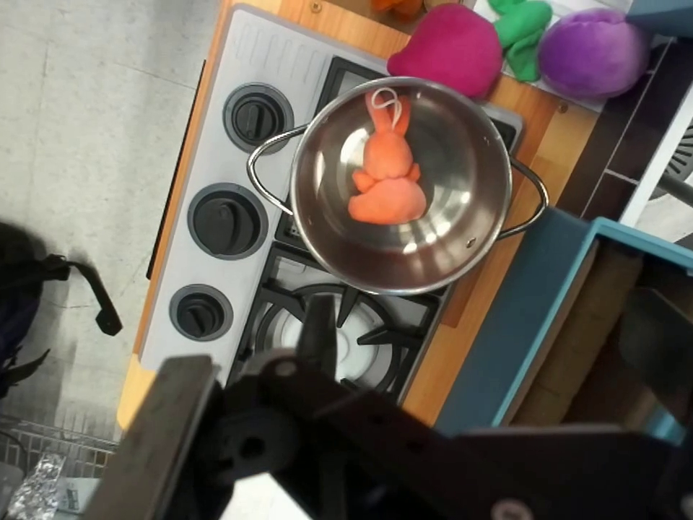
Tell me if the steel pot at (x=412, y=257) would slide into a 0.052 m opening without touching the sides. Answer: No.
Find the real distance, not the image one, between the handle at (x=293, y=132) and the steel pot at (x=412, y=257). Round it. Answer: About 0.11 m.
